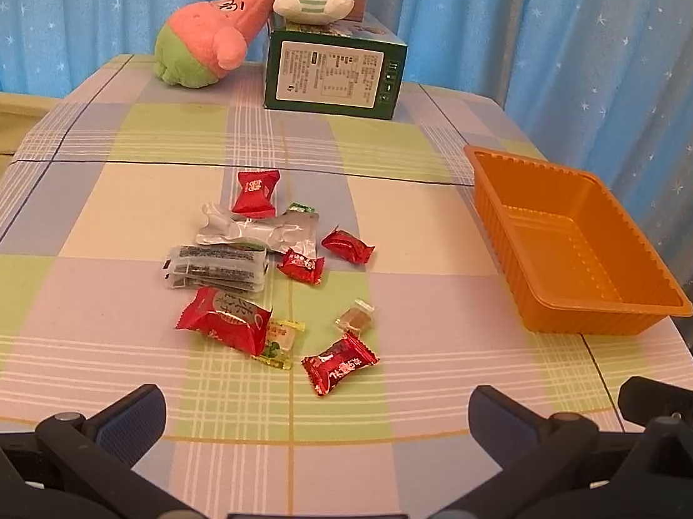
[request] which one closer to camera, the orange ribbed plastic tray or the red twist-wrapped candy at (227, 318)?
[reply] red twist-wrapped candy
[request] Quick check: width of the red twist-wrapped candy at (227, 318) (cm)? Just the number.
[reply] 3.6
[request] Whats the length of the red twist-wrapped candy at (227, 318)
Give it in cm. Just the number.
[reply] 6.3
